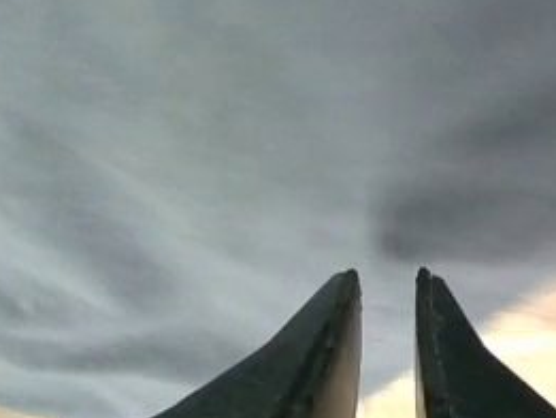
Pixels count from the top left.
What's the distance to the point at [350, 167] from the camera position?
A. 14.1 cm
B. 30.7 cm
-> A
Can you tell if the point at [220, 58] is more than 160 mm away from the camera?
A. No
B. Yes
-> A
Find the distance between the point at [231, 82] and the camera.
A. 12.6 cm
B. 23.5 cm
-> A
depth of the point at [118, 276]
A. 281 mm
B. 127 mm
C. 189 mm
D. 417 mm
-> C
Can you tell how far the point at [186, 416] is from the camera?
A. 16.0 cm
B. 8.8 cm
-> B
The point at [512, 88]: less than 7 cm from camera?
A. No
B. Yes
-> A
